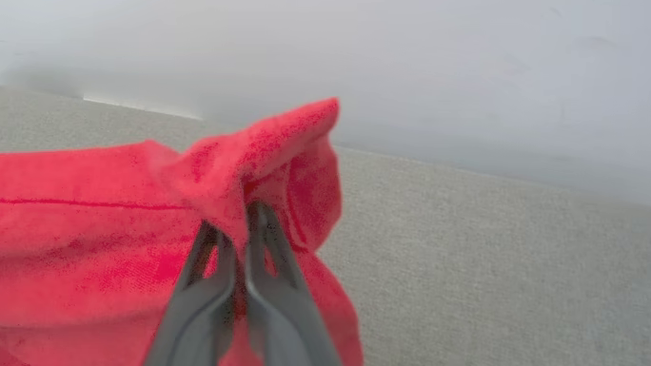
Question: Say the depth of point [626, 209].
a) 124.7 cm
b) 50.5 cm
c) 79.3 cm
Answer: b

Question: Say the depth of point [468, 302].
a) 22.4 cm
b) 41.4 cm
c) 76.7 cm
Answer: b

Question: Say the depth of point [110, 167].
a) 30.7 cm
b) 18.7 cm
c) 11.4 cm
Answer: c

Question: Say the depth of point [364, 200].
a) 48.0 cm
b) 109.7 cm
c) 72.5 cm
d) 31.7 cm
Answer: a

